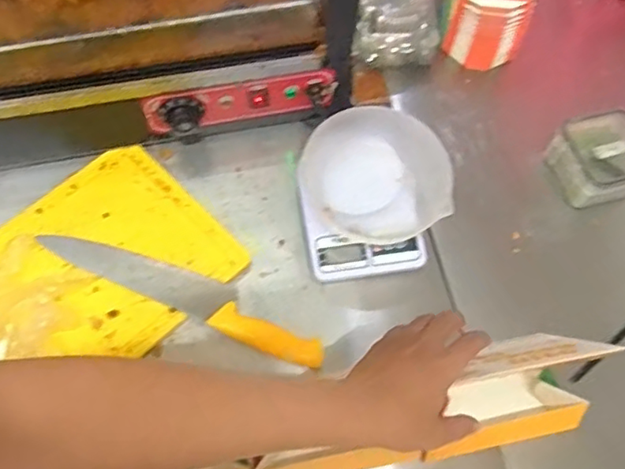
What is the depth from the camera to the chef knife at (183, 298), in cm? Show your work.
Opposite edges: (39, 235), (321, 366)
Real span across the line of sight: about 36.4 cm
Apparent span = sqrt((321 - 39)^2 + (366 - 235)^2) = 311 px
Focal length: about 590 px
Depth = focal length * real span / apparent span = 590 * 36.4 / 311 = 69.1 cm
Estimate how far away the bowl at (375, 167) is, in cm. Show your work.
Opposite edges: (297, 176), (454, 176)
Real span across the line of sight: about 19.2 cm
Apparent span = 454 - 297 = 157 px
Depth = focal length * real span / apparent span = 590 * 19.2 / 157 = 72.2 cm
